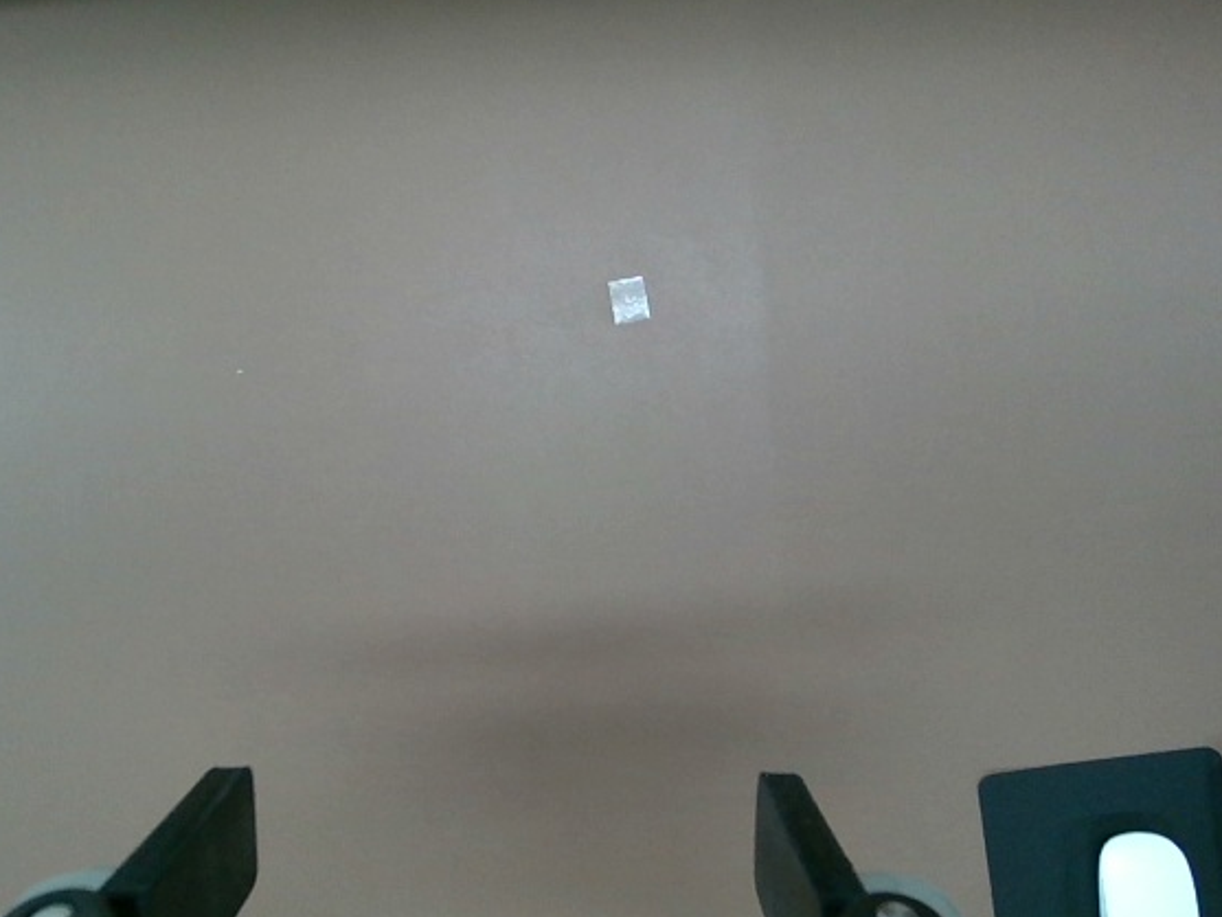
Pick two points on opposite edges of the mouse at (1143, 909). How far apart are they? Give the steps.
True span ≈ 6.3 cm
Edge pixels: (1099, 912), (1198, 906)
Span in pixels = √((1198 - 1099)² + (912 - 906)²) = 99 px
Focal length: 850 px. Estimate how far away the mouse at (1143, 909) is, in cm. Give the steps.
Distance = focal length × true span / span in pixels = 850 × 6.3 / 99 = 54.1 cm
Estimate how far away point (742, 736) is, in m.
0.589
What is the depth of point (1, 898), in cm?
62.7
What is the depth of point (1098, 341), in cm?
56.3
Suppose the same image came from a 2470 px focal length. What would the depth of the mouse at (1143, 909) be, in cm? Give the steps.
Distance = focal length × true span / span in pixels = 2470 × 6.3 / 99 = 157.2 cm
